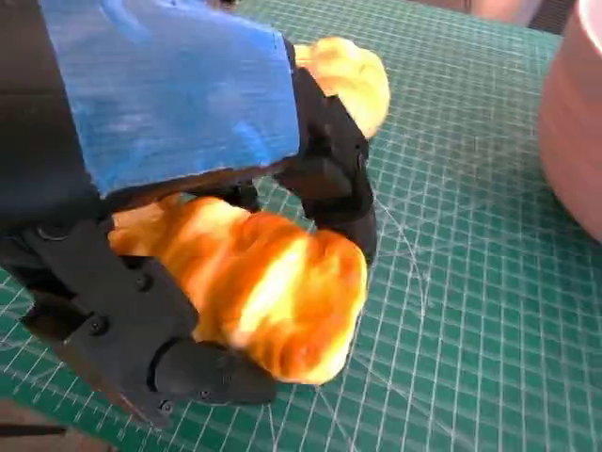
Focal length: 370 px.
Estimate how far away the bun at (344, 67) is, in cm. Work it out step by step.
Real size ≈ 6.0 cm
Opposite edges: (318, 39), (387, 113)
Size in pixels = √((387 − 318)² + (113 − 39)²) = 101 px
Distance from the camera = focal length × real size ÷ size in pixels = 370 × 6.0 ÷ 101 = 22.0 cm
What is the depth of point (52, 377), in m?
0.151
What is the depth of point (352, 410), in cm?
15.3
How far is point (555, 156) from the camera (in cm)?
19.1
